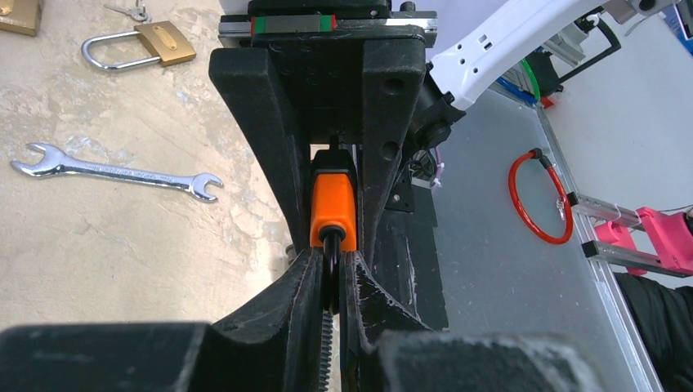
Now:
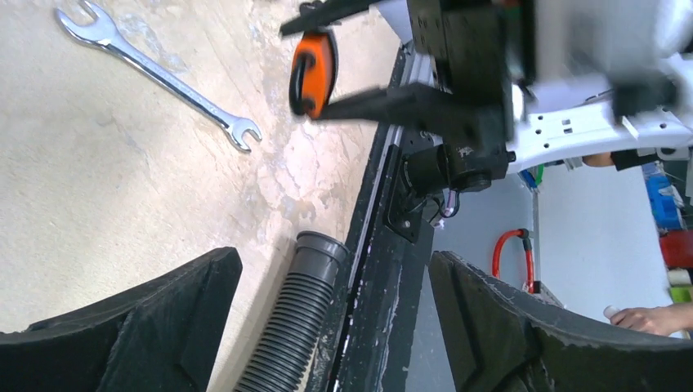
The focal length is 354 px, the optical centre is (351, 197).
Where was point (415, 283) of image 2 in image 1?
[427, 248]
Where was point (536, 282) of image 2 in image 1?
[570, 195]
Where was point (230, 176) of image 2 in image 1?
[207, 227]
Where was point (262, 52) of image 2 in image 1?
[197, 110]
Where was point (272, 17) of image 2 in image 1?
[195, 76]
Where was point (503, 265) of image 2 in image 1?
[524, 192]
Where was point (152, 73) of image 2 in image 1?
[107, 174]
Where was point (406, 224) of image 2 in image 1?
[395, 197]
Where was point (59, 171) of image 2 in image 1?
[61, 284]
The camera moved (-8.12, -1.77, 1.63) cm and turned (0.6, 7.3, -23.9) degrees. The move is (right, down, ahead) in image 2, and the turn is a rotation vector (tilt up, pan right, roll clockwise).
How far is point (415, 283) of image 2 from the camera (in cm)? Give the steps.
Same point in image 1: (427, 248)
Lens distortion: small
Without the rotation = (427, 248) rotated by (-0.6, -7.3, 23.9) degrees = (355, 268)
Parallax in x = 355 - 415 = -60 px
Pixels from centre = 355 - 351 = 4 px
Depth = (focal length * move right - pixels from centre * move ahead) / parallax = (354 * (-8.12) - 4 * 1.63) / (-60) = (-2874.48 - 6.52) / (-60) = -2881 / (-60) = 48.0 cm
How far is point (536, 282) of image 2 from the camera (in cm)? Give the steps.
Same point in image 1: (570, 195)
Lens distortion: small
Without the rotation = (570, 195) rotated by (-0.6, -7.3, 23.9) degrees = (496, 273)
Parallax in x = 496 - 536 = -40 px
Pixels from centre = 496 - 351 = 145 px
Depth = (focal length * move right - pixels from centre * move ahead) / parallax = (354 * (-8.12) - 145 * 1.63) / (-40) = (-2874.48 - 236.35) / (-40) = -3110.83 / (-40) = 77.8 cm
